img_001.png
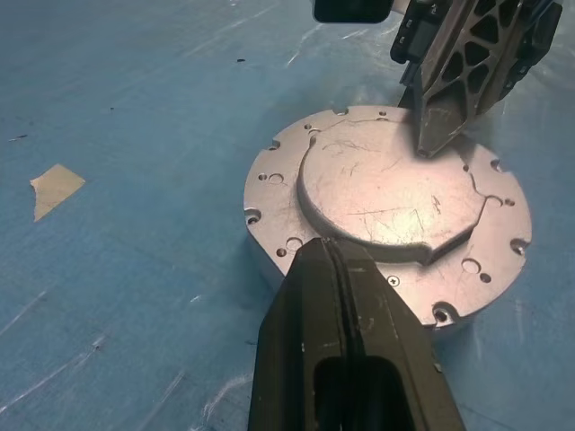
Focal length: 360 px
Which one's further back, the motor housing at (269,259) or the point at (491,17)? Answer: The point at (491,17)
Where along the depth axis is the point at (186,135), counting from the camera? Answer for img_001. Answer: 20.3 cm
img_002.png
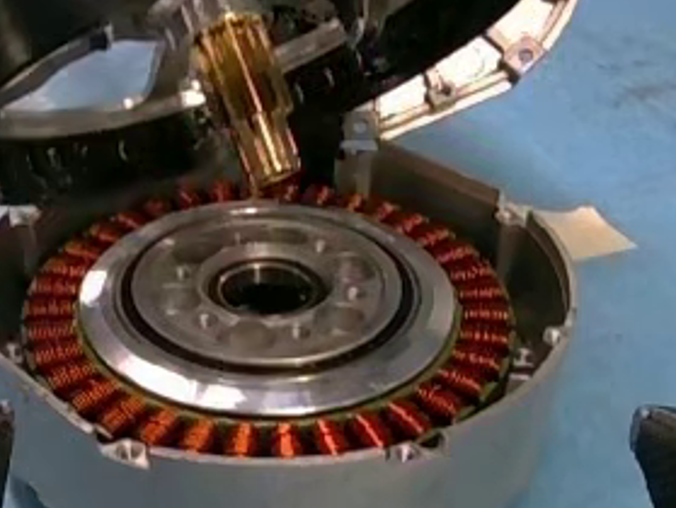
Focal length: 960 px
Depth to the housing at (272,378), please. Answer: 13.5 cm
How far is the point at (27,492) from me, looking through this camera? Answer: 15.3 cm
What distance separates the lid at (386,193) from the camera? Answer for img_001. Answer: 11.4 cm
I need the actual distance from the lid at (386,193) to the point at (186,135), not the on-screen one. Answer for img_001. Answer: 13.3 cm
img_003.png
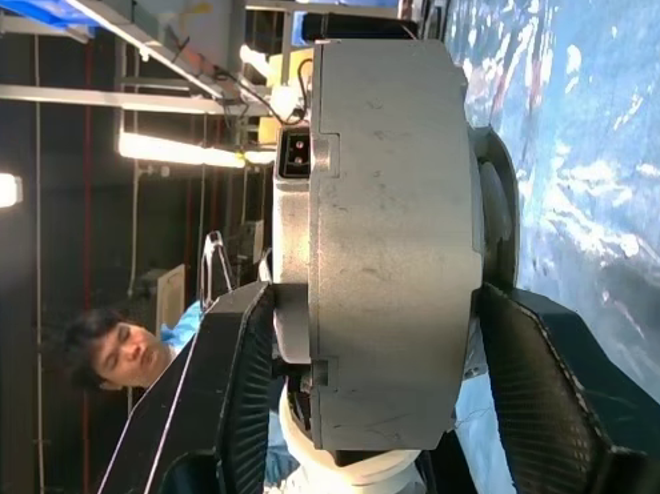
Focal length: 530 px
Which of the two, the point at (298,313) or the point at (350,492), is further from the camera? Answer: The point at (350,492)
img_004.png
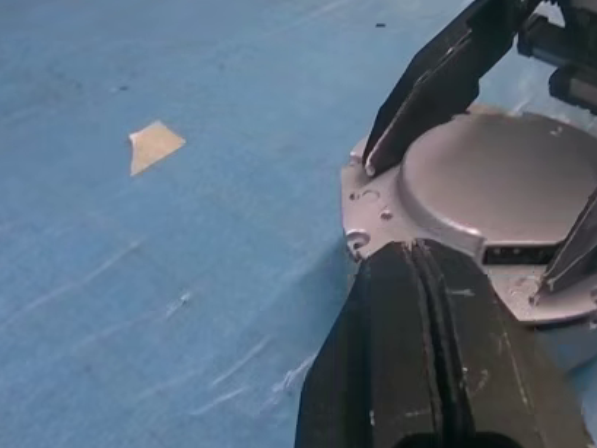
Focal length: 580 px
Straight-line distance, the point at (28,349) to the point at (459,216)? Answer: 14.2 cm
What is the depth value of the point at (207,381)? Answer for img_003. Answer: 6.9 cm
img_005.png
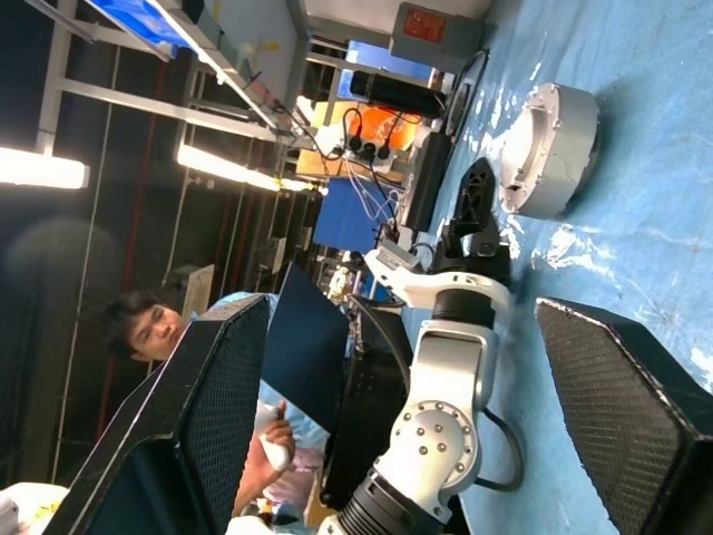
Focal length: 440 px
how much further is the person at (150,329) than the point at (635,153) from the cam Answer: 90.3 cm
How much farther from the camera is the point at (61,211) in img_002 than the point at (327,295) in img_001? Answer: 10.1 cm
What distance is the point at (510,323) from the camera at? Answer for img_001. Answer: 13.6 cm
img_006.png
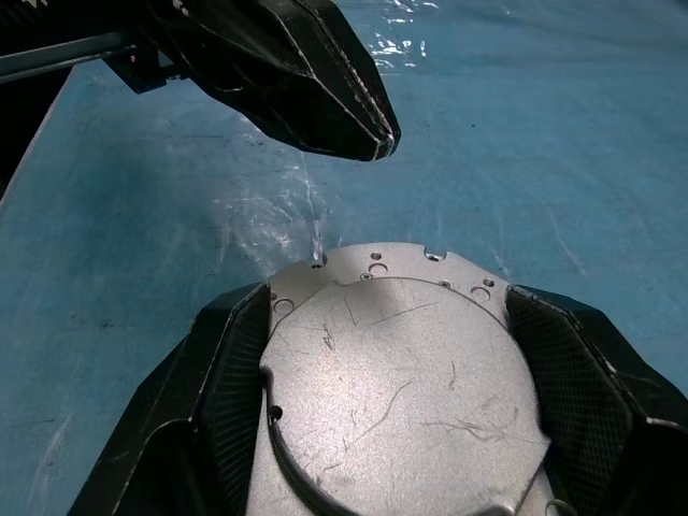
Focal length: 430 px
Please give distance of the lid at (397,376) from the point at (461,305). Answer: 2.4 cm
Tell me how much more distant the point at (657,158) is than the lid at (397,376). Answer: 16.1 cm
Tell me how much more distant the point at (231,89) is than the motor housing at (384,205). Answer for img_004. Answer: 13.1 cm
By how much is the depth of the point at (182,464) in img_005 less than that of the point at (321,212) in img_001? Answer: 5.0 cm
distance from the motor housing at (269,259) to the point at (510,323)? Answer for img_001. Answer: 10.1 cm
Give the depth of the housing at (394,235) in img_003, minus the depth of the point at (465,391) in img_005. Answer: -17.5 cm
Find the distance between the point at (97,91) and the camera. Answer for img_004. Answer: 29.7 cm
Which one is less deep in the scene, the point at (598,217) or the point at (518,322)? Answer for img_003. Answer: The point at (518,322)
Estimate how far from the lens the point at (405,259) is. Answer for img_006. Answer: 10.8 cm
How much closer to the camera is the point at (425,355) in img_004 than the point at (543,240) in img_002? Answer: 9.6 cm
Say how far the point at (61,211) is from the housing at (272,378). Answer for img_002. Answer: 5.9 cm
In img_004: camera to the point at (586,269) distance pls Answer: 13.2 cm
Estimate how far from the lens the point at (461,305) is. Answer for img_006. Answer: 9.5 cm
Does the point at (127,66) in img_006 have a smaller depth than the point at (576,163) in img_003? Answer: Yes
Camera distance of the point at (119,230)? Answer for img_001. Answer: 15.9 cm
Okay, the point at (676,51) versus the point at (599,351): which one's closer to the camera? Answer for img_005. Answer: The point at (599,351)
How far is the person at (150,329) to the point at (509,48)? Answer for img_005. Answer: 103.1 cm
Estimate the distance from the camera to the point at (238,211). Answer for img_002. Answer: 17.3 cm
